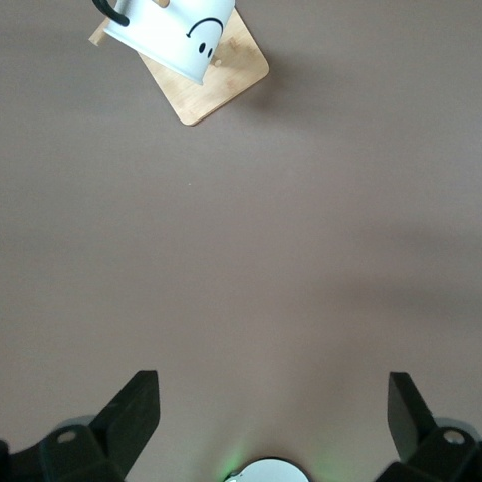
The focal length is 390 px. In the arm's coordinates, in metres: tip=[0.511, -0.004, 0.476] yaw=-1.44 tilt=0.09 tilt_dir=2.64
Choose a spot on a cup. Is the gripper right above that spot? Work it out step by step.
Cup: pixel (176, 32)
Where the gripper would land: (308, 235)
Offset right in the picture ≈ -0.102 m
Offset up in the picture ≈ 0.216 m
Picture right, in the arm's axes = (cos(yaw), sin(yaw)) = (cos(-1.44), sin(-1.44)) = (0.130, -0.991)
Picture up, in the arm's axes = (-sin(yaw), cos(yaw)) = (0.991, 0.130)
Move = offset right × picture right + offset up × picture up = -0.102 × (0.130, -0.991) + 0.216 × (0.991, 0.130) = (0.201, 0.129) m
New position = tip + move = (0.511, -0.004) + (0.201, 0.129) = (0.712, 0.125) m
Length of the move = √(0.201² + 0.129²) = 0.239 m
Lined up (within 0.02 m)? 0.239 ≥ 0.02, so no
